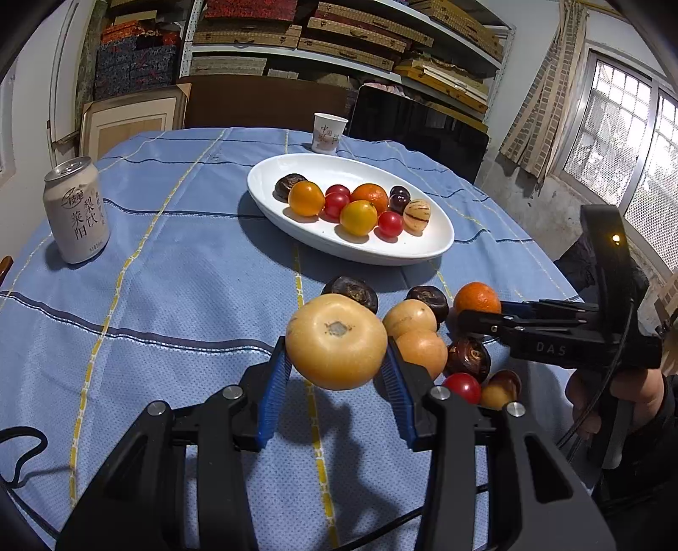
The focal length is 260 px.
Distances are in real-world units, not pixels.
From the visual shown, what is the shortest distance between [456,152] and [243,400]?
178.8 centimetres

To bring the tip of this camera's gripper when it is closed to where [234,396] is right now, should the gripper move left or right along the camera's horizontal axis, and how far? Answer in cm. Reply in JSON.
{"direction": "left", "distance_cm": 3.1}

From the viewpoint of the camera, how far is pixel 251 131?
537 millimetres

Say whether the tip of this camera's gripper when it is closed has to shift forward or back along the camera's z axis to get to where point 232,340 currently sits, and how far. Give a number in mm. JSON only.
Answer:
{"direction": "forward", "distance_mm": 27}

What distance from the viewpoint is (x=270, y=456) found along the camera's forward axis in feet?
0.367

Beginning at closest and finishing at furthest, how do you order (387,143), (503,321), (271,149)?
(503,321), (271,149), (387,143)

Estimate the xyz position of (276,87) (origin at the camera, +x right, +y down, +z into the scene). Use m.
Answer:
(-0.291, -0.955, 1.013)

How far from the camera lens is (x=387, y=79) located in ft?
3.758

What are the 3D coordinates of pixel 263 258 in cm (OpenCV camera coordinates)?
(-6.4, -1.9, 22.6)

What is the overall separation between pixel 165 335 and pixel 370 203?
218 mm

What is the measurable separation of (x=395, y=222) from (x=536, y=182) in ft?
5.144

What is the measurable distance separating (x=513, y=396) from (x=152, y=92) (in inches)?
61.68

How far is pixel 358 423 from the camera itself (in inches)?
5.49

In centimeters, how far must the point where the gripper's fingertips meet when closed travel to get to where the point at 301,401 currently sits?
4.4

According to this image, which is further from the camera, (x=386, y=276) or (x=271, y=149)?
(x=271, y=149)

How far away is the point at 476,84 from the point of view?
1179mm

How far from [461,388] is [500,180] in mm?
1824

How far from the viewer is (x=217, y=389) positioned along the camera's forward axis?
13.2 cm

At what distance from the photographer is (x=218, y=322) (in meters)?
0.166

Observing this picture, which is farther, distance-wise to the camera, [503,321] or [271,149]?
[271,149]

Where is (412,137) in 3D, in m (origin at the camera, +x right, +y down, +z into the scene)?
(0.438, -0.811, 1.281)

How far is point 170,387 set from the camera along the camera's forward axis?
0.122 meters

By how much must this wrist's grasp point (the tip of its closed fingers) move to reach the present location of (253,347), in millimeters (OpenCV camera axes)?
(-52, 9, 28)

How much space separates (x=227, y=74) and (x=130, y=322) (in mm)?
1335

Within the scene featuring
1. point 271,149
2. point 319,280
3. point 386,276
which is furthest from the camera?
point 271,149

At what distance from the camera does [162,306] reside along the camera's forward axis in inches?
6.28

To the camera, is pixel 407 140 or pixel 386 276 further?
pixel 407 140
